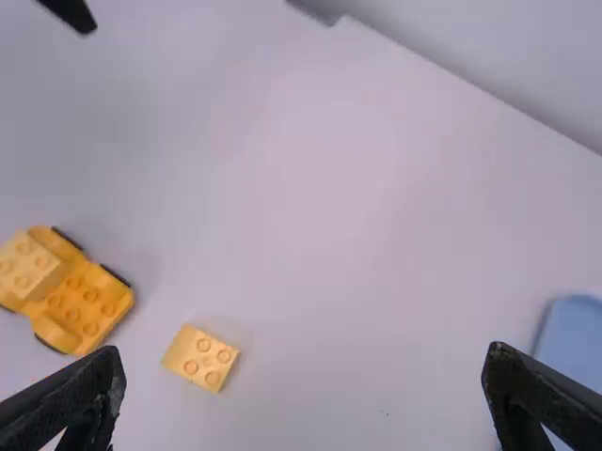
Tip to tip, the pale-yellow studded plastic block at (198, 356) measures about 4.4 centimeters.
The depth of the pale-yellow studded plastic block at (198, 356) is 24.9 centimeters.
